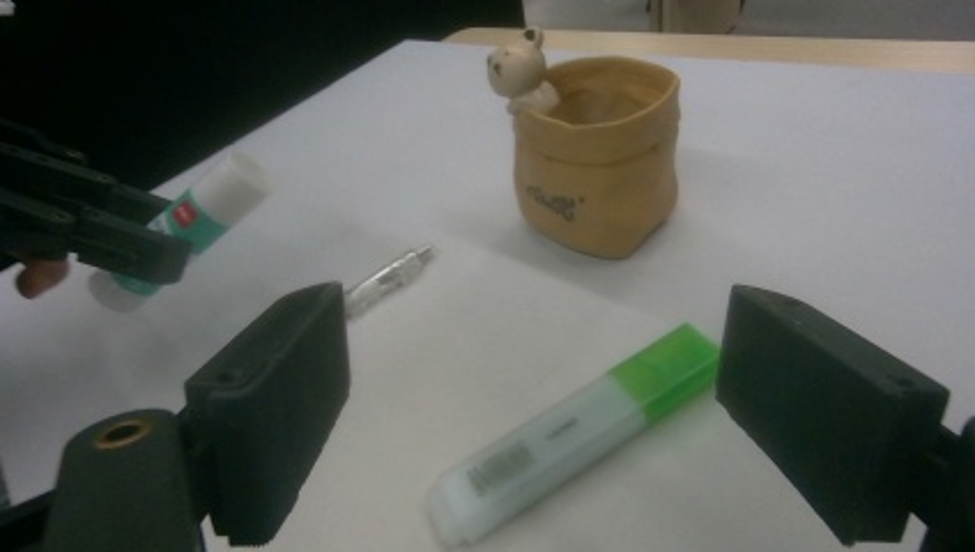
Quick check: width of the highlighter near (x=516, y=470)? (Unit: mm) ~23 mm.
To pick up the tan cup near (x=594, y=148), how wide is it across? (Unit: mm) ~74 mm.
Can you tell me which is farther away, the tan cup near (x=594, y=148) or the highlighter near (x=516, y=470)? The tan cup.
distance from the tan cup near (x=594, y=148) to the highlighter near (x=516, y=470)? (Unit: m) ~0.132 m.
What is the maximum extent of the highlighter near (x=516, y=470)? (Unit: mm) ~119 mm.
